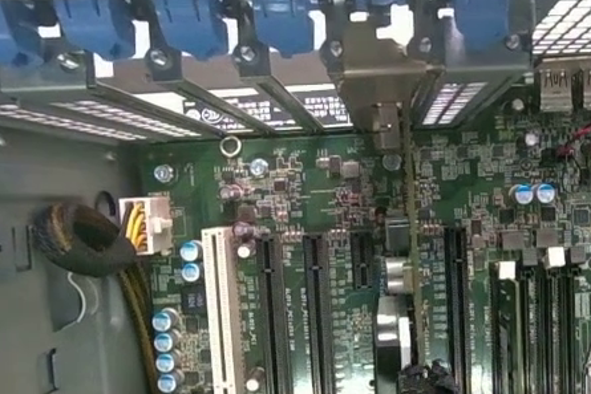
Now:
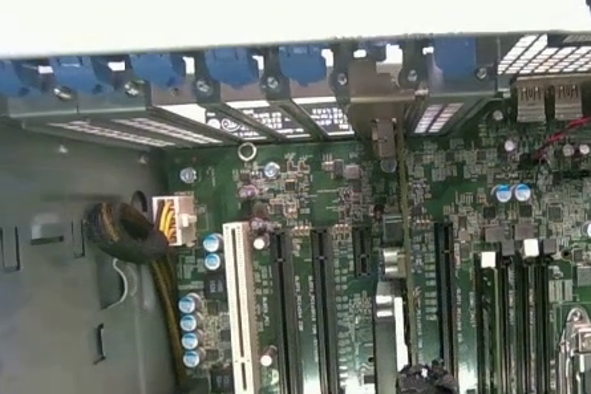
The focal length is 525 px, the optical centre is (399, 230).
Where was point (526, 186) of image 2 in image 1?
[550, 186]
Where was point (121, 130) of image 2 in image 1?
[71, 118]
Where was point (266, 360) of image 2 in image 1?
[252, 384]
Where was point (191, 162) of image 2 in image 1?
[167, 158]
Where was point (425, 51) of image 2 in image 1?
[442, 13]
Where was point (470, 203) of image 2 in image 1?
[485, 205]
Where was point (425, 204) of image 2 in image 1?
[434, 207]
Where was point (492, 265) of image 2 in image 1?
[511, 277]
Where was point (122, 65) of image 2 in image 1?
[56, 31]
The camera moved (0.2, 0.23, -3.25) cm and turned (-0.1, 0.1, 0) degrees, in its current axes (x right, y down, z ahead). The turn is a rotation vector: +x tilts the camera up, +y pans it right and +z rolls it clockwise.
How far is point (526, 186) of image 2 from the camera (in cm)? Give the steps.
Same point in image 1: (550, 186)
Lens distortion: small
With the camera's turn undone = (550, 186) rotated by (0.1, -0.1, 0) degrees = (549, 185)
Parallax in x = 549 - 526 = 23 px
Pixels from centre = 549 - 399 = 150 px
Depth = (focal length * move right - pixels from centre * move ahead) / parallax = (525 * 0.2 - 150 * (-3.25)) / 23 = (105 - (-487.5)) / 23 = 592.5 / 23 = 25.8 cm
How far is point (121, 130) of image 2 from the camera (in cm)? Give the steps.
Same point in image 1: (71, 118)
Lens distortion: small
With the camera's turn undone = (71, 118) rotated by (0.1, -0.1, 0) degrees = (70, 117)
Parallax in x = 70 - 121 = -51 px
Pixels from centre = 70 - 399 = -329 px
Depth = (focal length * move right - pixels from centre * move ahead) / parallax = (525 * 0.2 - (-329) * (-3.25)) / (-51) = (105 - 1069.25) / (-51) = -964.25 / (-51) = 18.9 cm
